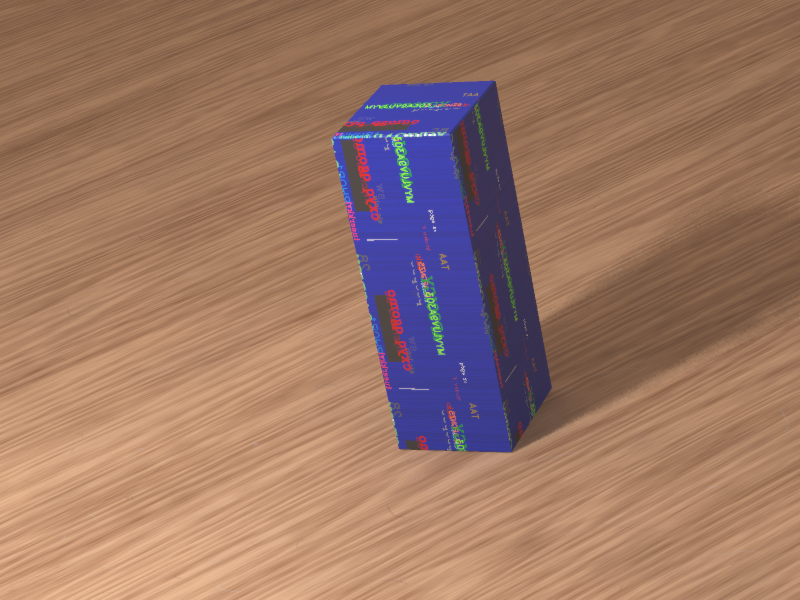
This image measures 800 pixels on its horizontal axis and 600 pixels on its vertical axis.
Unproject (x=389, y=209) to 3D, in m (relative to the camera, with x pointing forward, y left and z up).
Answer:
(1.254, 0.006, 0.048)

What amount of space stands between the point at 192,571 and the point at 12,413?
259 mm

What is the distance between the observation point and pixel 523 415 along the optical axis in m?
1.316

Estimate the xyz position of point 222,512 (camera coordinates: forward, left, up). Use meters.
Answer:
(1.302, 0.098, -0.117)

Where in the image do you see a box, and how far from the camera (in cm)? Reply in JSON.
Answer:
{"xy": [444, 265], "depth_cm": 125.8}

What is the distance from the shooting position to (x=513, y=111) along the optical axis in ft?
5.779

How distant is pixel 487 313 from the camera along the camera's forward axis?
4.155ft

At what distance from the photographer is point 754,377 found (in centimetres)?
132.5

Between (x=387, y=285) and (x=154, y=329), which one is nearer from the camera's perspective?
(x=387, y=285)

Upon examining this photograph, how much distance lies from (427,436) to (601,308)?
0.179 meters

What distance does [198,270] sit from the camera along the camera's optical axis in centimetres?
160.7

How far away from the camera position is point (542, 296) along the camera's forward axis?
57.86 inches

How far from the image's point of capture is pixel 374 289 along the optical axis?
4.205 ft

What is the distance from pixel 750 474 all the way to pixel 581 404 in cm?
13.4

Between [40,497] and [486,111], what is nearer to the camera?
[486,111]

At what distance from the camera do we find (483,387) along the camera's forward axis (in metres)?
1.286

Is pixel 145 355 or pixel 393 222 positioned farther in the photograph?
pixel 145 355

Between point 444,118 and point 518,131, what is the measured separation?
48.9 cm
